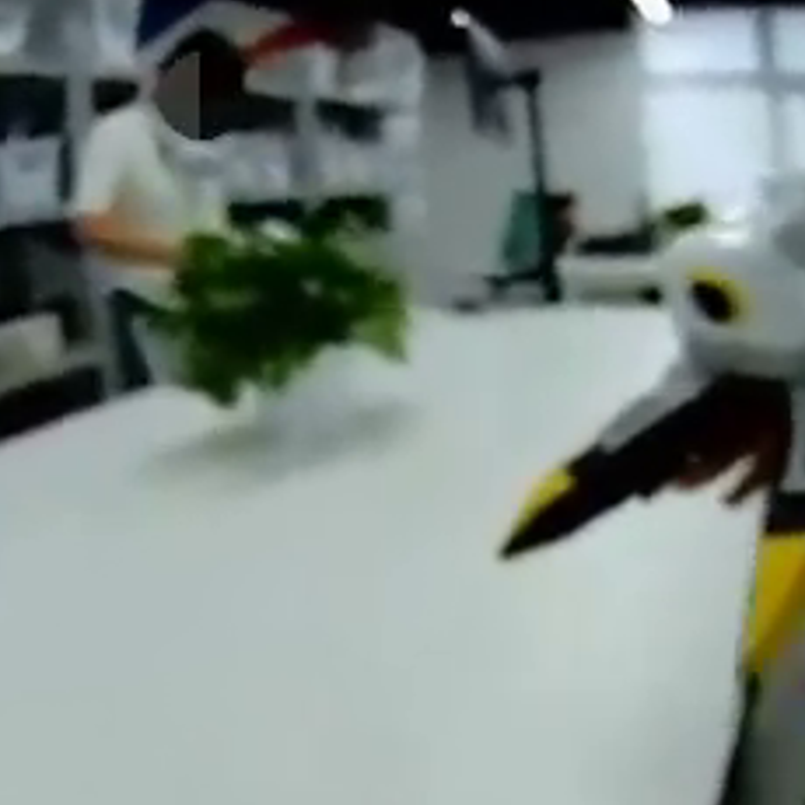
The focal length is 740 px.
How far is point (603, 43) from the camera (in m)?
4.652
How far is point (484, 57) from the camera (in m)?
2.092
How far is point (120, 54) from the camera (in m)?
2.528
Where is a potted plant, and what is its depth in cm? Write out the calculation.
Position in the image: (278, 309)
Opposite edges: (163, 330), (390, 271)
Apparent span = √((390 − 163)² + (330 − 271)²) = 235 px
Actual span ≈ 31.2 cm
Depth = focal length × actual span / apparent span = 740 × 31.2 / 235 = 98.2 cm
